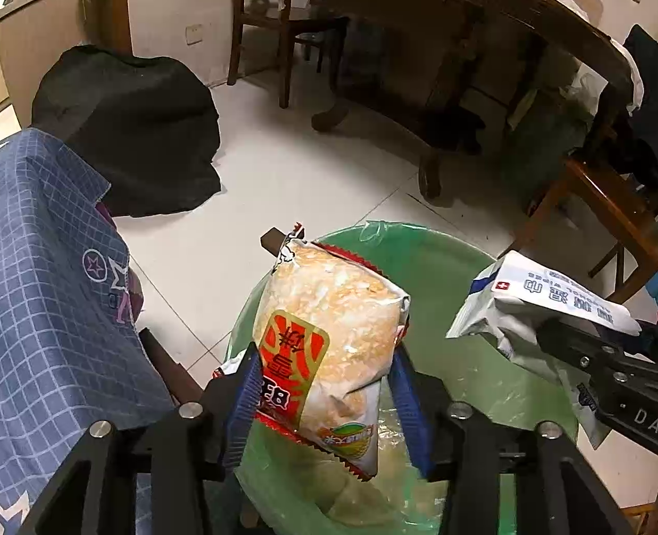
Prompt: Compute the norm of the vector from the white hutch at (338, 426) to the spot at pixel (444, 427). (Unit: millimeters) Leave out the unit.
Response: Not in frame.

Prompt: Looking at this photo, what's the depth of the bin at (436, 247)? (Unit: millimeters) Leave out the unit.
Response: 230

Prompt: is the spot at pixel (221, 328) behind the spot at pixel (506, 113) depth-wise
Yes or no?
Response: No.

Prompt: Is a snack bag in the frame? Yes or no?
Response: Yes.

Prompt: How far does the spot at pixel (502, 376) lie from the point of view of this shot? (Unit: millimeters) Leave out the unit.
Response: 234

